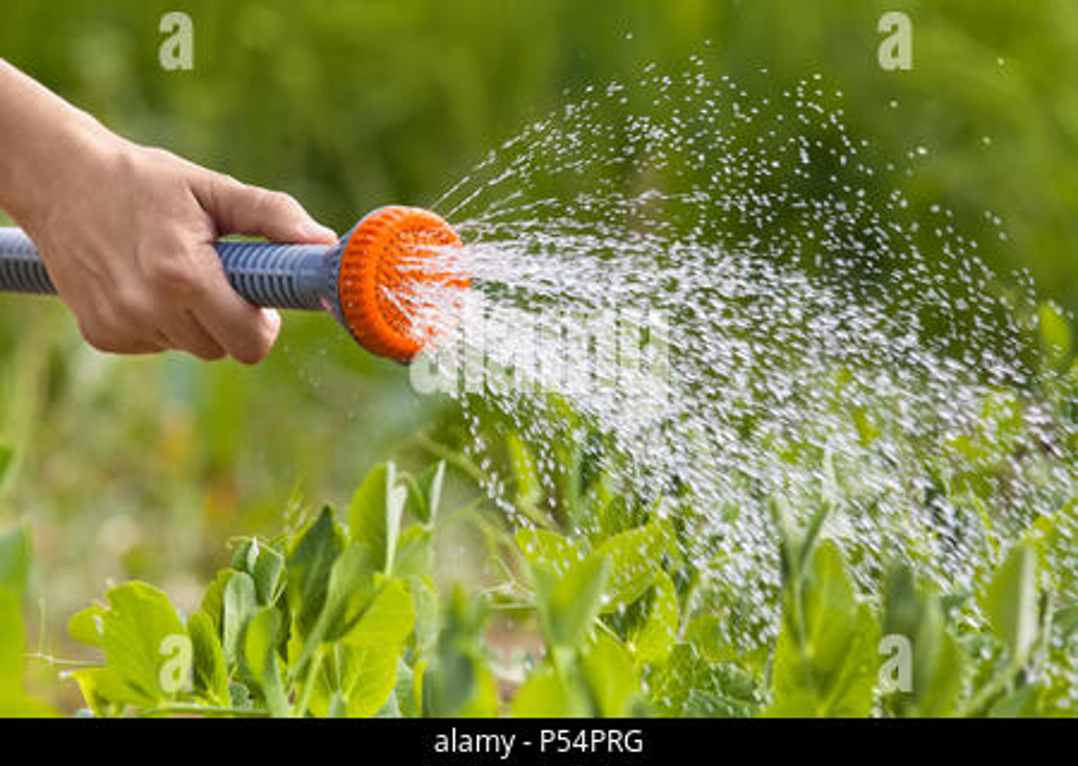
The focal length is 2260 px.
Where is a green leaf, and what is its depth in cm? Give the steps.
Location: (825, 645)
Opposite edges: (822, 716), (830, 542)
Size in the image = sqrt((830 - 822)^2 + (716 - 542)^2) = 174 px
Physical size ≈ 6.0 cm
Depth = focal length * physical size / size in the image = 2260 * 6.0 / 174 = 77.9 cm
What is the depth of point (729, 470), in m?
1.01
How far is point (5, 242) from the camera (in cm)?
124.1
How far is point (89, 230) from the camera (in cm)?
116.8
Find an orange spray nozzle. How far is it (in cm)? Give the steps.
Location: (398, 281)
Opposite edges: (389, 357), (408, 209)
Size in the image = sqrt((408 - 389)^2 + (357 - 209)^2) = 149 px
Physical size ≈ 7.1 cm
Depth = focal length * physical size / size in the image = 2260 * 7.1 / 149 = 107.7 cm
